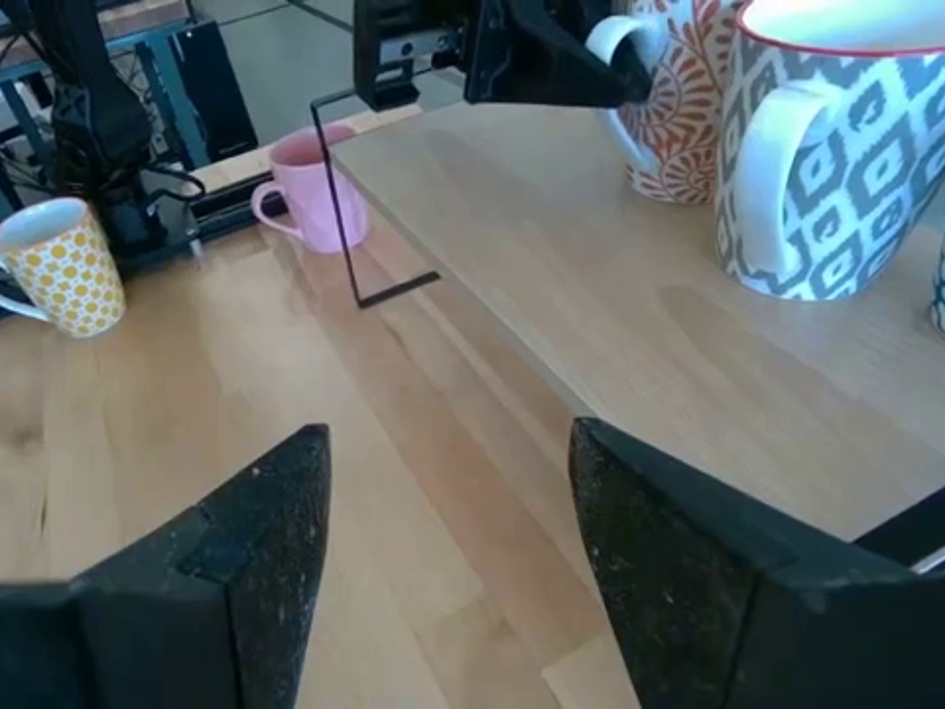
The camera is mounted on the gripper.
Q1. Is a rightward move of the handle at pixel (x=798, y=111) required to bring it in line with the stationary gripper?
A. Yes
B. No
A1. B.

Q2. Looking at the image, is the cup to the left or to the right of the gripper's fingertips?
A. left
B. right
A2. B.

Q3. which way vertically in the image should the gripper go to move toward the cup, down or up?
A. down
B. up
A3. B.

